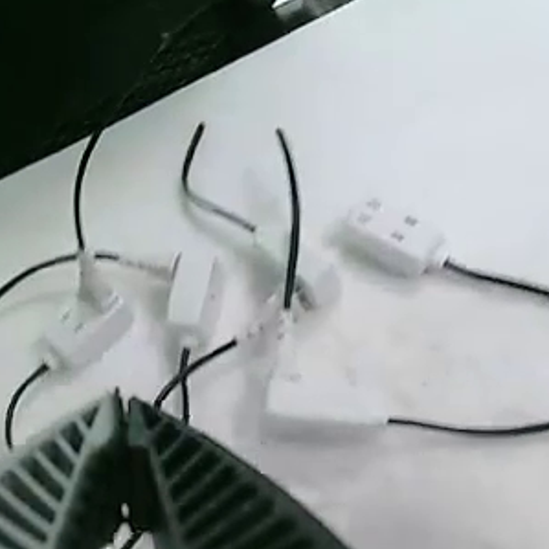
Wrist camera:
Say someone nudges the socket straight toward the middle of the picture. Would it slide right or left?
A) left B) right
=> A
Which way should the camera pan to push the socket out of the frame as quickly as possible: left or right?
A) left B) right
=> A
